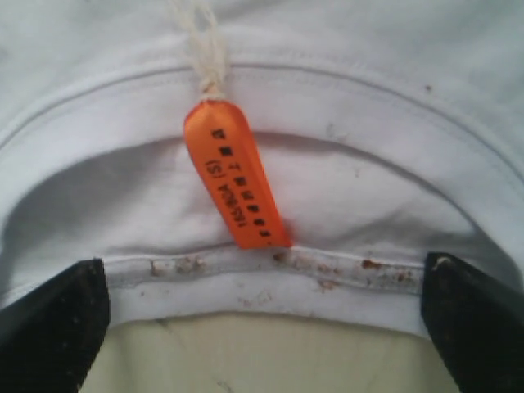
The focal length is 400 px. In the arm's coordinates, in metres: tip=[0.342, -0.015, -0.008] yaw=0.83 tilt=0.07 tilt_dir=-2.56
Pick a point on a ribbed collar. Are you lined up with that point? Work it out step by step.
Ribbed collar: pixel (270, 286)
Going straight down, the gripper lands at: (267, 270)
Error right in the picture: about 0.001 m
Error up in the picture: about -0.007 m
Picture right, in the arm's axes = (cos(yaw), sin(yaw)) = (cos(0.83), sin(0.83)) = (0.675, 0.738)
Picture up, in the arm's axes = (-sin(yaw), cos(yaw)) = (-0.738, 0.675)
Move = error right * picture right + error up * picture up = 0.001 * (0.675, 0.738) + (-0.007) * (-0.738, 0.675) = (0.006, -0.004) m
New position = tip + move = (0.342, -0.015) + (0.006, -0.004) = (0.348, -0.019) m
Length of the move = sqrt(0.006^2 + (-0.004)^2) = 0.007 m
Lined up (within 0.02 m)? 0.007 < 0.02, so yes
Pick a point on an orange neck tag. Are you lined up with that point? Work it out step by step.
Orange neck tag: pixel (236, 175)
Going straight down, the gripper lands at: (267, 270)
Error right in the picture: about -0.008 m
Error up in the picture: about 0.036 m
Picture right, in the arm's axes = (cos(yaw), sin(yaw)) = (cos(0.83), sin(0.83)) = (0.675, 0.738)
Picture up, in the arm's axes = (-sin(yaw), cos(yaw)) = (-0.738, 0.675)
Move = error right * picture right + error up * picture up = -0.008 * (0.675, 0.738) + 0.036 * (-0.738, 0.675) = (-0.032, 0.018) m
New position = tip + move = (0.342, -0.015) + (-0.032, 0.018) = (0.310, 0.003) m
Length of the move = sqrt((-0.032)^2 + 0.018^2) = 0.037 m
Lined up (within 0.02 m)? 0.037 >= 0.02, so no
